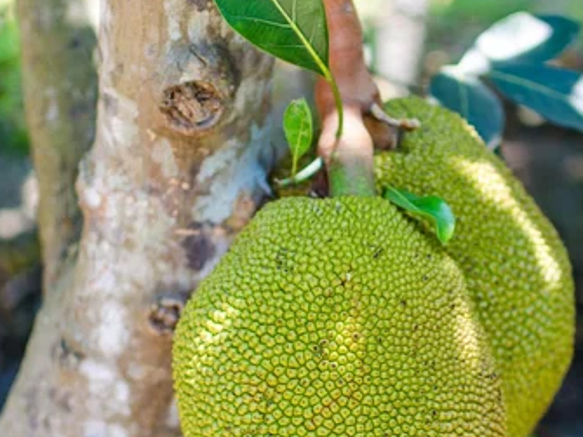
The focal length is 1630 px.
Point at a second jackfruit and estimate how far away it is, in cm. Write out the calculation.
Position in the image: (495, 255)
Opposite edges: (418, 98), (554, 394)
Size in pixels = √((554 − 418)² + (394 − 98)²) = 326 px
Actual size ≈ 26.0 cm
Distance = focal length × actual size / size in pixels = 1630 × 26.0 / 326 = 130.0 cm
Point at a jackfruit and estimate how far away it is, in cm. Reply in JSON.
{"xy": [341, 392], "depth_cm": 115.6}
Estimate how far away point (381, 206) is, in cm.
120.4
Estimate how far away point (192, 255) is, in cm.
125.8
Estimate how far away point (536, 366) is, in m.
1.323
